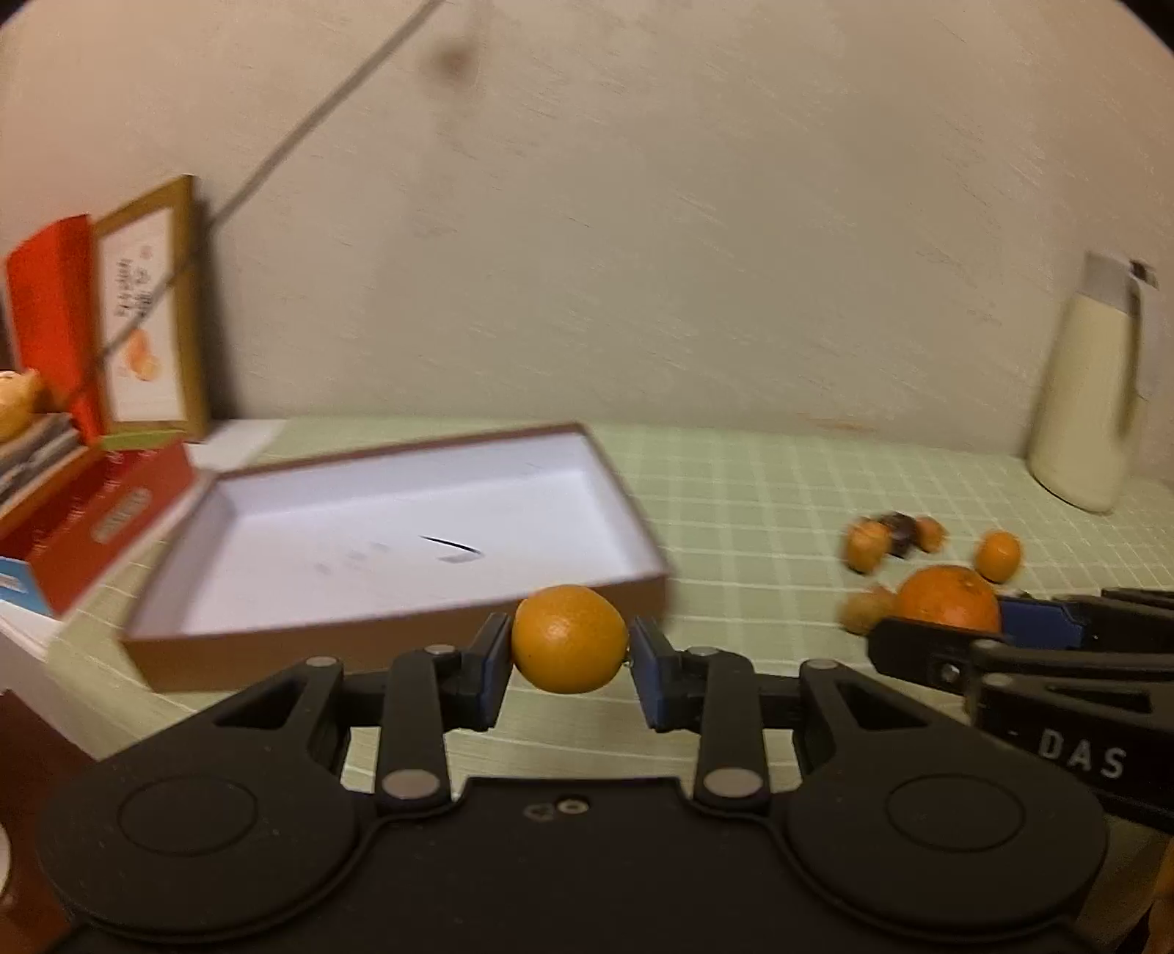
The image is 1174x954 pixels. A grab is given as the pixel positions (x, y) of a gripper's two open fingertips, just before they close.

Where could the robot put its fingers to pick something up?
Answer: [[820, 548], [903, 569]]

